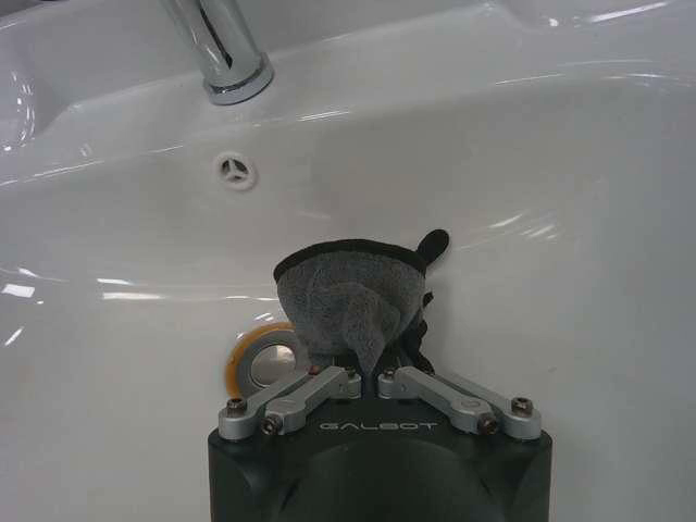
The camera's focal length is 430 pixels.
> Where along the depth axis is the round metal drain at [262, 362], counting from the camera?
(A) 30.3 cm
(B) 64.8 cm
(A) 30.3 cm
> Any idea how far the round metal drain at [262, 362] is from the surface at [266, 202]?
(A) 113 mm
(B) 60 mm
(A) 113 mm
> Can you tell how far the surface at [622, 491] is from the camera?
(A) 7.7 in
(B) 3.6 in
(A) 7.7 in
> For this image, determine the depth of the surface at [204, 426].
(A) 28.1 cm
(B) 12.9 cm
(A) 28.1 cm
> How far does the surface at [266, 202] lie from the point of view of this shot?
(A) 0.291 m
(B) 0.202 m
(A) 0.291 m
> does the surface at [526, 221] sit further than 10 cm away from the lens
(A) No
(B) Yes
(B) Yes
